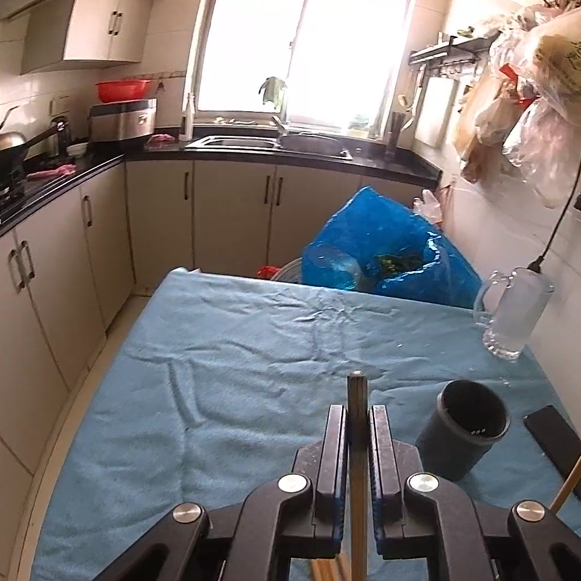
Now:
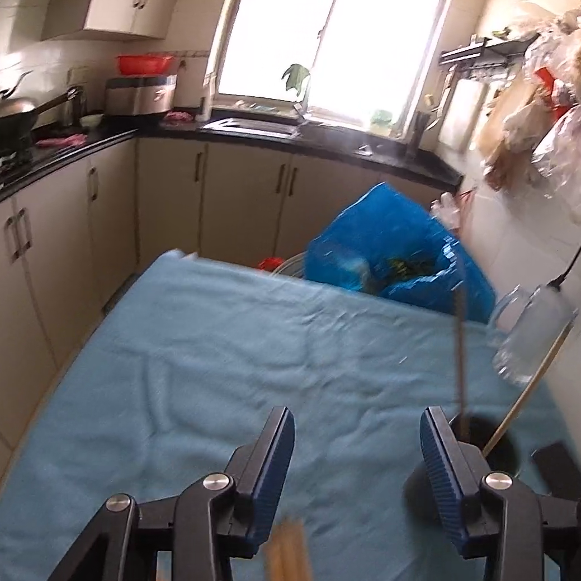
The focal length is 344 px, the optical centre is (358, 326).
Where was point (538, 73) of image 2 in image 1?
[502, 70]
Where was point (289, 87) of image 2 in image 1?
[266, 100]
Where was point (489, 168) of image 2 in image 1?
[464, 162]
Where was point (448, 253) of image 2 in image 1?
[433, 246]
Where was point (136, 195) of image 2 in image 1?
[128, 218]
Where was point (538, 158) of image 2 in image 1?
[507, 150]
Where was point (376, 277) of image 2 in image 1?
[367, 275]
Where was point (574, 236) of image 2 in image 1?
[548, 219]
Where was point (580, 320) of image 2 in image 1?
[560, 295]
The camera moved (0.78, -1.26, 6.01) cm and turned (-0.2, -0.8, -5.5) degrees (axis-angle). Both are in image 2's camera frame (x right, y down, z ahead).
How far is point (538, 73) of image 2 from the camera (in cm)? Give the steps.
Same point in image 1: (502, 70)
Lens distortion: too large to triangulate
Depth by eye ≈ 58.3 cm
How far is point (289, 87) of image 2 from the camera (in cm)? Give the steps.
Same point in image 1: (266, 100)
Lens distortion: too large to triangulate
Depth by eye ≈ 134.4 cm
